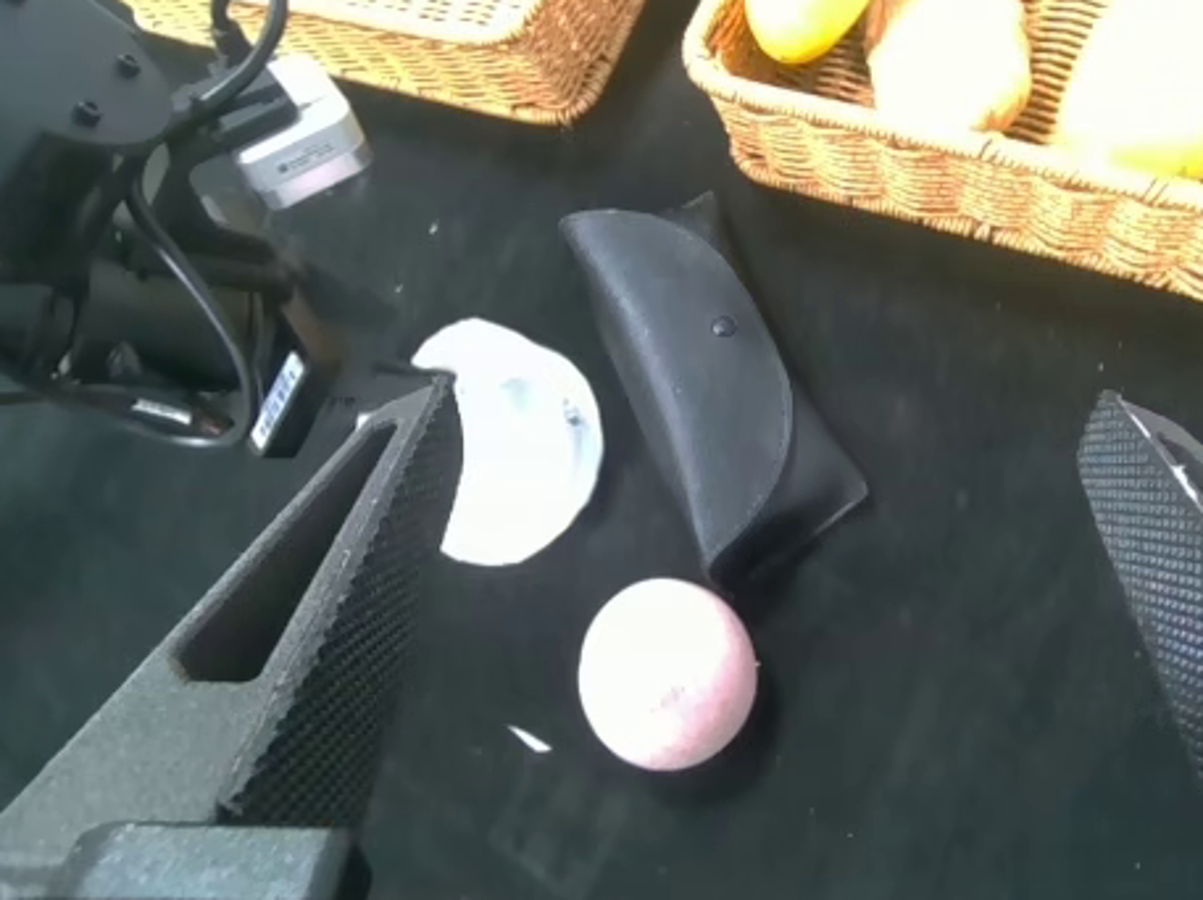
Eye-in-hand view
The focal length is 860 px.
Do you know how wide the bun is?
The true width of the bun is 7 cm.
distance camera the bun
The distance between the camera and the bun comes out to 30 cm.
